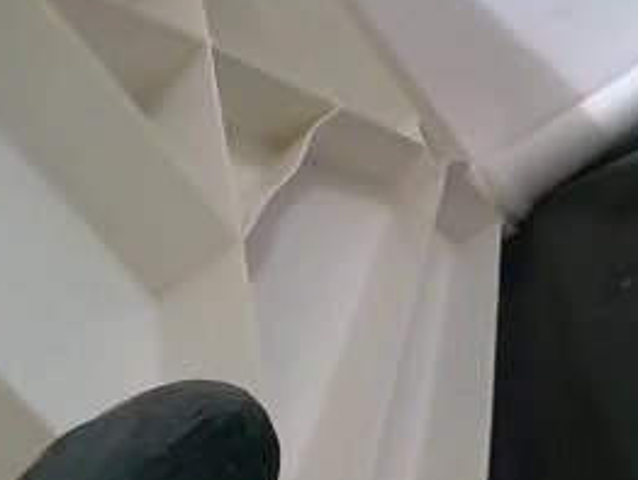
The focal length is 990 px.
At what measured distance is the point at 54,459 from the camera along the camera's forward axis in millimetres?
80

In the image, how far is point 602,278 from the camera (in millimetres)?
485

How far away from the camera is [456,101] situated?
63.9 centimetres

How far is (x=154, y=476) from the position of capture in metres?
0.08

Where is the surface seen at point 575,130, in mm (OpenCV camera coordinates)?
(164, -70, 619)

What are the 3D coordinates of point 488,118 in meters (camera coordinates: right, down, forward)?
(0.111, -0.079, 0.643)

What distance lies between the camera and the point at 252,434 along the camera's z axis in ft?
0.32

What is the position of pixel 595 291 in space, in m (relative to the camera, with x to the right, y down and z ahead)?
(0.138, 0.025, 0.479)

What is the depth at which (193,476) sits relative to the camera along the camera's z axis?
8.4 centimetres

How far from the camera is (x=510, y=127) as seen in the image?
25.30 inches

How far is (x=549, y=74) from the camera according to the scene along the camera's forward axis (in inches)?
24.69

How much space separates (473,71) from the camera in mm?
634
